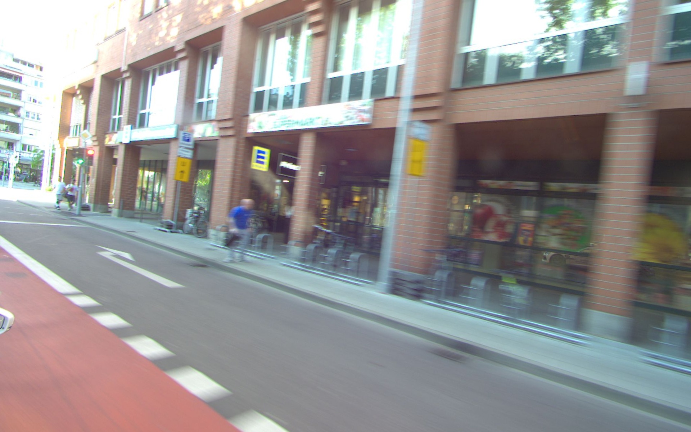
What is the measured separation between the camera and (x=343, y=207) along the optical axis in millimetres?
14986

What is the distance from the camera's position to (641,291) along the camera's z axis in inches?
345

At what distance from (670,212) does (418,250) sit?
20.4ft

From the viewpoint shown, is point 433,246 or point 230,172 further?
point 230,172

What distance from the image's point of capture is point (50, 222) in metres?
13.8

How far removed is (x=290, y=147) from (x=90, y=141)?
49.5 ft

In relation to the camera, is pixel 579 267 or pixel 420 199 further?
pixel 579 267

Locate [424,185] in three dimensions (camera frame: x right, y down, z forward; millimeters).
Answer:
(1706, -838, 7813)

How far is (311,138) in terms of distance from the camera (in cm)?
1035

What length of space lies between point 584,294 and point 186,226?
14026mm

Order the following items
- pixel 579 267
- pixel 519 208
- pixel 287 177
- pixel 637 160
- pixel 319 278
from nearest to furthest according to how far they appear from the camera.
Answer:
pixel 637 160
pixel 319 278
pixel 579 267
pixel 519 208
pixel 287 177

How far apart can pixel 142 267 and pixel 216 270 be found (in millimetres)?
1536

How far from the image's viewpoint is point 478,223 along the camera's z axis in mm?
11177

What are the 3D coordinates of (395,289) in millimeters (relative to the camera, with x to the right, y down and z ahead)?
(1008, 1278, 7420)

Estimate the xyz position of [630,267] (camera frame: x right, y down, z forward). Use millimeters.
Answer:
(4626, 656, 5800)

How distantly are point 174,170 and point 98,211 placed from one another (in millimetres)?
10440

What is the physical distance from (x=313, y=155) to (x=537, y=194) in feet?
21.4

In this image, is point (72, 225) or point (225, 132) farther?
point (72, 225)

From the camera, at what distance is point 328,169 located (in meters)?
16.4

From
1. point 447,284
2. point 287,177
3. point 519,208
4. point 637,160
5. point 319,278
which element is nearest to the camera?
point 637,160

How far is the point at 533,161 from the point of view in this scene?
1031cm

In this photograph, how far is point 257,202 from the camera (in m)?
20.5

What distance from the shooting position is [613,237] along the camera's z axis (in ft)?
19.5
